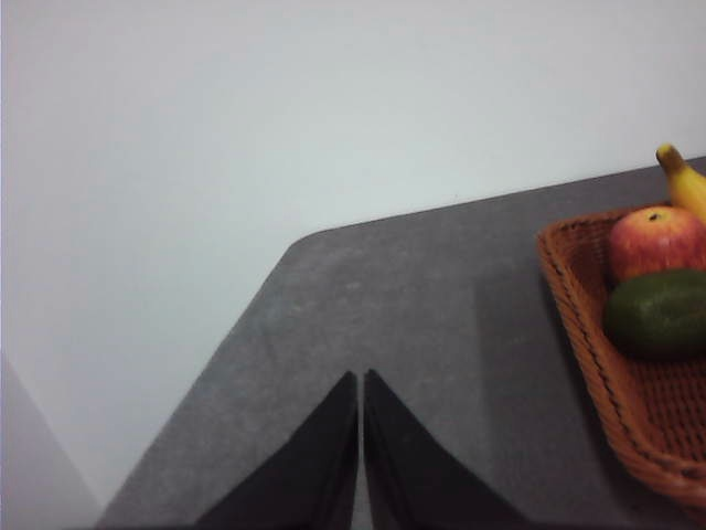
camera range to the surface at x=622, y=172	27.2 inches.
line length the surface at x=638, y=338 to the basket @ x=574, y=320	1.6 inches.
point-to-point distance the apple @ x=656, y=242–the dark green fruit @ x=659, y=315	2.7 inches.
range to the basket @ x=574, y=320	12.4 inches.
